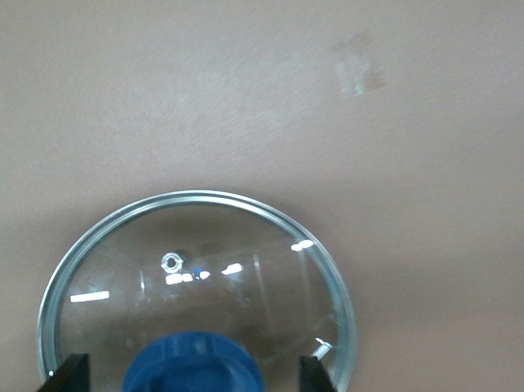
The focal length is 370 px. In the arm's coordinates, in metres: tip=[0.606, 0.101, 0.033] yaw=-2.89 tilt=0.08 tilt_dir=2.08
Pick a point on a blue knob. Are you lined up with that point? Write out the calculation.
Blue knob: at (193, 386)
Spot straight below the gripper: (195, 364)
Offset right in the image: about -0.001 m
Offset up in the image: about -0.005 m
Image right, in the arm's axes = (cos(yaw), sin(yaw)) = (cos(-2.89), sin(-2.89)) = (-0.969, -0.249)
Image up, in the arm's axes = (-sin(yaw), cos(yaw)) = (0.249, -0.969)
Move = offset right * image right + offset up * image up = -0.001 * (-0.969, -0.249) + (-0.005) * (0.249, -0.969) = (0.000, 0.005) m
Target = tip + move = (0.606, 0.101) + (0.000, 0.005) = (0.606, 0.106) m
Distance to move = sqrt(0.000^2 + 0.005^2) = 0.005 m
Lined up (within 0.02 m)? 0.005 < 0.02, so yes
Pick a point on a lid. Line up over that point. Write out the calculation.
Lid: at (219, 262)
Spot straight below the gripper: (195, 364)
Offset right in the image: about 0.012 m
Offset up in the image: about 0.034 m
Image right, in the arm's axes = (cos(yaw), sin(yaw)) = (cos(-2.89), sin(-2.89)) = (-0.969, -0.249)
Image up, in the arm's axes = (-sin(yaw), cos(yaw)) = (0.249, -0.969)
Move = offset right * image right + offset up * image up = 0.012 * (-0.969, -0.249) + 0.034 * (0.249, -0.969) = (-0.003, -0.036) m
Target = tip + move = (0.606, 0.101) + (-0.003, -0.036) = (0.603, 0.065) m
Distance to move = sqrt((-0.003)^2 + (-0.036)^2) = 0.036 m
Lined up before the move (within 0.02 m)? 0.036 >= 0.02, so no
